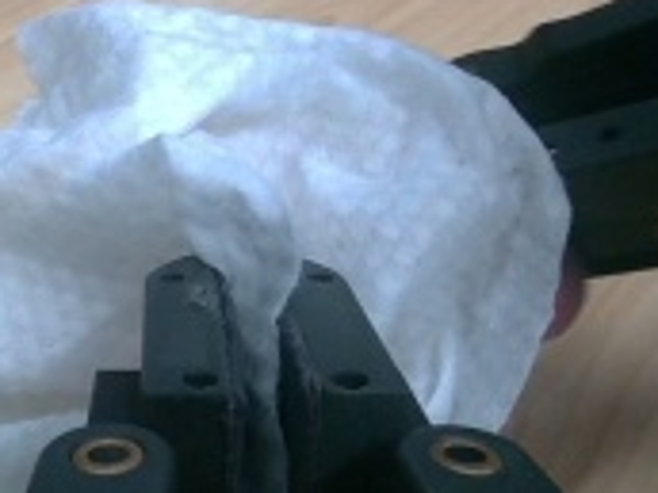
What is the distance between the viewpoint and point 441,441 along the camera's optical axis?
7.4cm

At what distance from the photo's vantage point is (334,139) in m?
0.111

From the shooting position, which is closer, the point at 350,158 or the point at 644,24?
the point at 350,158

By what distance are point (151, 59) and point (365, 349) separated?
0.156 feet

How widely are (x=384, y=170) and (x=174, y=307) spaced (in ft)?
0.120

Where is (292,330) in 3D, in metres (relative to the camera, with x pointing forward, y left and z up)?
(0.089, 0.004, -0.009)

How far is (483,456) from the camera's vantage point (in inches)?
2.88

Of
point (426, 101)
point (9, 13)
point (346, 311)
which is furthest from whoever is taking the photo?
point (9, 13)

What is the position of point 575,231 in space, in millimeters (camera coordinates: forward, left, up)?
(156, -42, 2)

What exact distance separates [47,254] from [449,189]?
2.13 inches

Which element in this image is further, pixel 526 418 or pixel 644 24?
pixel 526 418

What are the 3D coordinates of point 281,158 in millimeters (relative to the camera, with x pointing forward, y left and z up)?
(106, 6, 11)

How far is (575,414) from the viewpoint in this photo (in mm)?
248

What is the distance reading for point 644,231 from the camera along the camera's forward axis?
0.159m

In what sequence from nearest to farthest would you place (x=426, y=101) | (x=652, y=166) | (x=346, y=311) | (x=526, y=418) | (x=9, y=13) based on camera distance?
1. (x=346, y=311)
2. (x=426, y=101)
3. (x=652, y=166)
4. (x=526, y=418)
5. (x=9, y=13)

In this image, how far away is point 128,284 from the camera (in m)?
0.107

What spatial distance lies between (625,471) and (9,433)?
0.182 metres

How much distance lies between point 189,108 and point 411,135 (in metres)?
0.029

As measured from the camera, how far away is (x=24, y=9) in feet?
1.024

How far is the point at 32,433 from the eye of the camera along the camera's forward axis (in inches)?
4.26

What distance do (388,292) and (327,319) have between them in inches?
0.78

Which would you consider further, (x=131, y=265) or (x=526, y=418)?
(x=526, y=418)

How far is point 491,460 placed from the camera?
73mm
